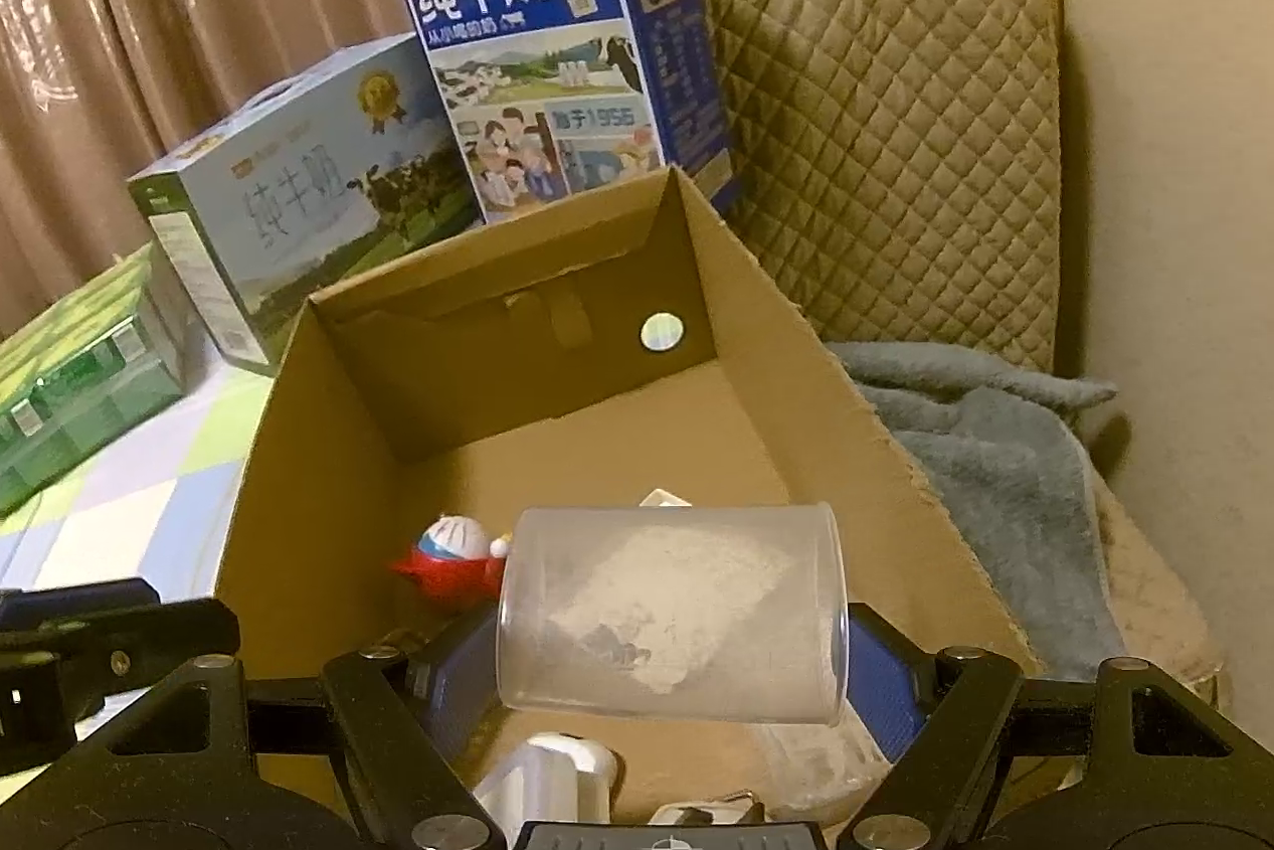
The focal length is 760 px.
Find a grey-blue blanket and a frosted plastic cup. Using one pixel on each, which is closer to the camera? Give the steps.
Grey-blue blanket: at (998, 451), depth: about 64.0 cm
Frosted plastic cup: at (708, 614), depth: about 13.3 cm
Comparison: 13.3 < 64.0
Answer: frosted plastic cup
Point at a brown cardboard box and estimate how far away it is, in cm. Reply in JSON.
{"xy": [484, 378], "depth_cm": 42.2}
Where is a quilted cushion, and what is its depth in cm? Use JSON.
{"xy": [886, 73], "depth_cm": 61.2}
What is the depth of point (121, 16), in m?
1.003
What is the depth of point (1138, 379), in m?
0.751
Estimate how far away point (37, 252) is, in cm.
129.2
